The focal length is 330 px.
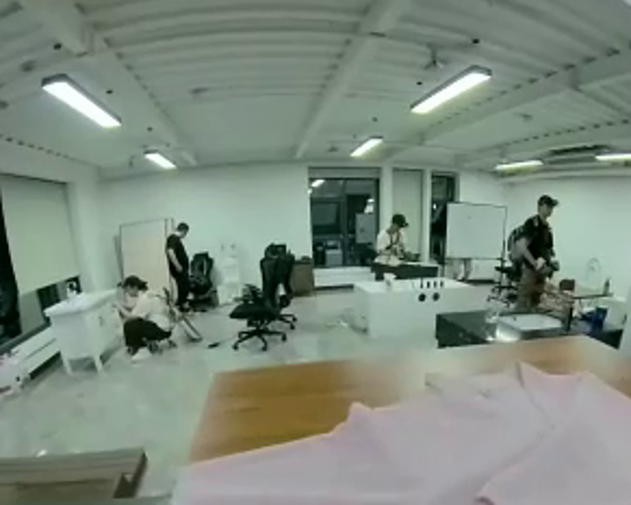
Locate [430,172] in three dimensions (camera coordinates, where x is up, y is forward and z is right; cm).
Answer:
(150.9, 596.1, 202.5)

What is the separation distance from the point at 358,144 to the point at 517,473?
553.9cm

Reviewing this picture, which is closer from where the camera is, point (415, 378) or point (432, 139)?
point (415, 378)

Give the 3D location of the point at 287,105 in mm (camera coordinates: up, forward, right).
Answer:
(1855, 4216, -346)

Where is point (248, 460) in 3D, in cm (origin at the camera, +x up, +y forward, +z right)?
(-25.3, 34.6, -8.8)

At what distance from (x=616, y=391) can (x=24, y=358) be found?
4703mm

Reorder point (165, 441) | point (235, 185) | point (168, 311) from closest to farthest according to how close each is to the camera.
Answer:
1. point (165, 441)
2. point (168, 311)
3. point (235, 185)

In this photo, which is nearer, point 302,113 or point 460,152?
point 302,113

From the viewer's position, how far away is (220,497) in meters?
0.278

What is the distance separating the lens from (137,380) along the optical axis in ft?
9.788

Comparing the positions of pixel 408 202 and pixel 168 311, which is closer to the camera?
pixel 168 311

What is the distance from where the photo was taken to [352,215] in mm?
6058

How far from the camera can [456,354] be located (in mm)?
675

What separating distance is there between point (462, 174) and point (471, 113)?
1.918 metres

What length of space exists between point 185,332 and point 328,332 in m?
2.006

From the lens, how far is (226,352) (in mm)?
3640

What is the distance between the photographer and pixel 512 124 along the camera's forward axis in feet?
14.845

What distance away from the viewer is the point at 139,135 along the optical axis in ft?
14.818

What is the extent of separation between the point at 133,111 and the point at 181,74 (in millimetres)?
961

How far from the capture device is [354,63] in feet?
9.193

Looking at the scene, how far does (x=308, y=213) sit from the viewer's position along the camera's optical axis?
6052 millimetres

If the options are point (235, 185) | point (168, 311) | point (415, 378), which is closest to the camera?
point (415, 378)

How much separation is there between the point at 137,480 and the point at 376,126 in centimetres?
530.7
